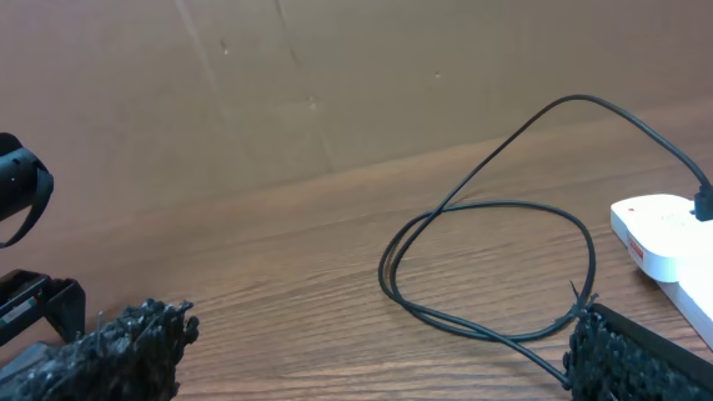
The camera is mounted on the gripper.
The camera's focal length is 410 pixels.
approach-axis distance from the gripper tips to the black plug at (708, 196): 162 millimeters
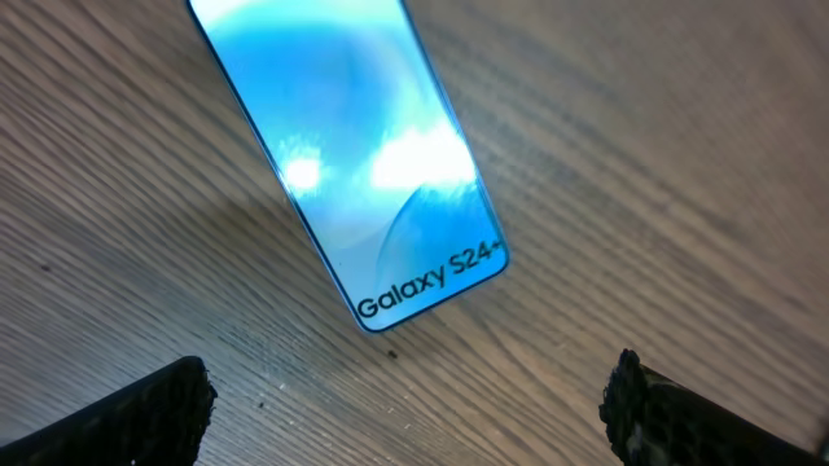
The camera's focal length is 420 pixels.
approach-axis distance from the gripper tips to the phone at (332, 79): 105 millimeters
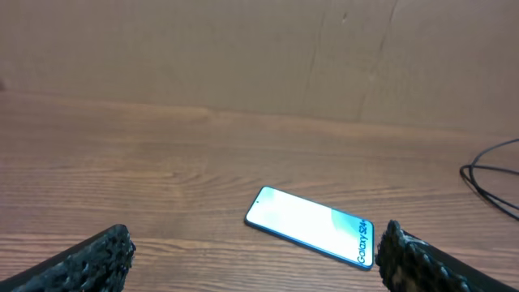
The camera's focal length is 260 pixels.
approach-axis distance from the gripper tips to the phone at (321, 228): 182 millimeters
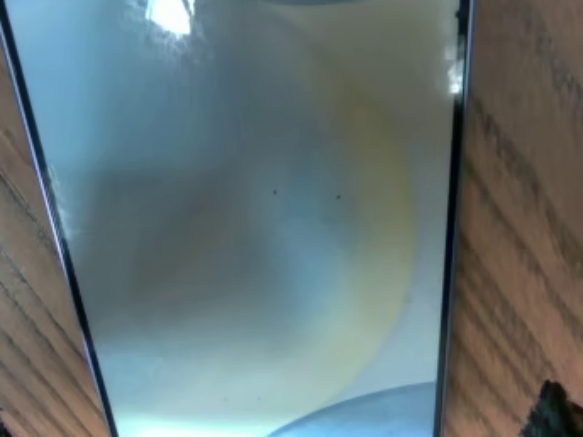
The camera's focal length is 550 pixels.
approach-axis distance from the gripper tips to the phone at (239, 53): 25 millimeters
